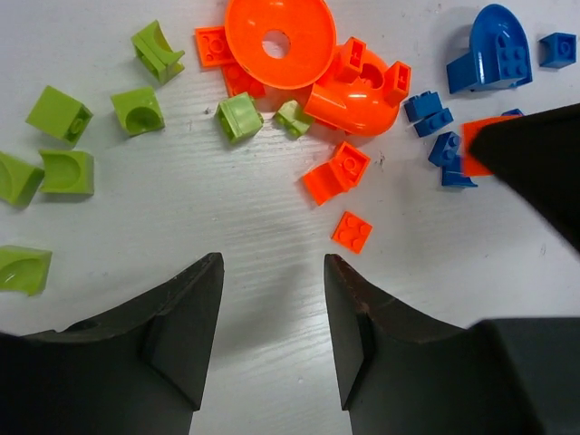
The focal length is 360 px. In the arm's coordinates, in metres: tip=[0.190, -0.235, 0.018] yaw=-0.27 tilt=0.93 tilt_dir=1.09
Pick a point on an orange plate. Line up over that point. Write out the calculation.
Orange plate: pixel (306, 23)
Where the gripper would land: (269, 257)
Offset right in the image ~ 0.013 m
Offset up in the image ~ 0.103 m
Image right, in the arm's axes = (cos(yaw), sin(yaw)) = (cos(-0.27), sin(-0.27)) = (0.964, -0.267)
Image up, in the arm's axes = (-sin(yaw), cos(yaw)) = (0.267, 0.964)
Move = offset right * image right + offset up * image up = 0.013 * (0.964, -0.267) + 0.103 * (0.267, 0.964) = (0.040, 0.096) m
Target = tip + move = (0.190, -0.235) + (0.040, 0.096) = (0.230, -0.139) m
Length of the move = sqrt(0.040**2 + 0.096**2) = 0.104 m
Already lined up (within 0.02 m)? 0.104 >= 0.02, so no
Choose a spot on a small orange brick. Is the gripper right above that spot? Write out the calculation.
Small orange brick: pixel (351, 235)
Where the gripper would land: (269, 257)
Offset right in the image ~ 0.041 m
Offset up in the image ~ 0.010 m
Image right, in the arm's axes = (cos(yaw), sin(yaw)) = (cos(-0.27), sin(-0.27)) = (0.964, -0.267)
Image up, in the arm's axes = (-sin(yaw), cos(yaw)) = (0.267, 0.964)
Move = offset right * image right + offset up * image up = 0.041 * (0.964, -0.267) + 0.010 * (0.267, 0.964) = (0.042, -0.001) m
Target = tip + move = (0.190, -0.235) + (0.042, -0.001) = (0.232, -0.236) m
Length of the move = sqrt(0.042**2 + (-0.001)**2) = 0.042 m
Lined up (within 0.02 m)? 0.042 >= 0.02, so no
